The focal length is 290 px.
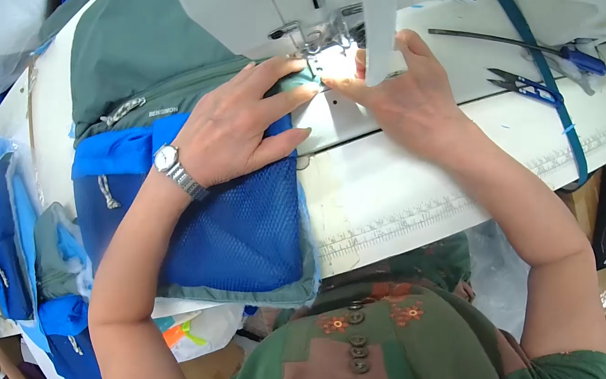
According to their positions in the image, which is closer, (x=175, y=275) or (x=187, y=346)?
(x=175, y=275)

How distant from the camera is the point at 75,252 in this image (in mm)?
314

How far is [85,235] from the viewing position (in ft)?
0.934

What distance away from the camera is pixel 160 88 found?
0.286 m

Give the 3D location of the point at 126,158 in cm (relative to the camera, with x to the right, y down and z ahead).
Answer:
(-19.4, -3.7, 26.9)

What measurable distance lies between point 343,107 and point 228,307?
458 millimetres

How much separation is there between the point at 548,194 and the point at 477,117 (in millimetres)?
107

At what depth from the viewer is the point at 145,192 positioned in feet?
0.746

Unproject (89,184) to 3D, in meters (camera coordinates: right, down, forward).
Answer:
(-0.262, -0.011, 0.278)

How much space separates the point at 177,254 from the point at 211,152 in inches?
4.95

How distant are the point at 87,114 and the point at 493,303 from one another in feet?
2.615

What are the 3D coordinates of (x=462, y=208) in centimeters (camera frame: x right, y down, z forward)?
(16.1, 1.7, 25.5)

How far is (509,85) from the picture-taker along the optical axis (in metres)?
0.230

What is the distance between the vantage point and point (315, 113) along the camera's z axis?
27.0 cm

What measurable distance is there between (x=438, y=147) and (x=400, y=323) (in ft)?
0.496

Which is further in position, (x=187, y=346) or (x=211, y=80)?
(x=187, y=346)

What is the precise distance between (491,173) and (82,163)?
441 millimetres

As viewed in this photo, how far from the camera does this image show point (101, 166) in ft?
0.897

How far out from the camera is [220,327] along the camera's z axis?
0.545m

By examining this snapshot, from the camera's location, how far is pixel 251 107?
0.225m
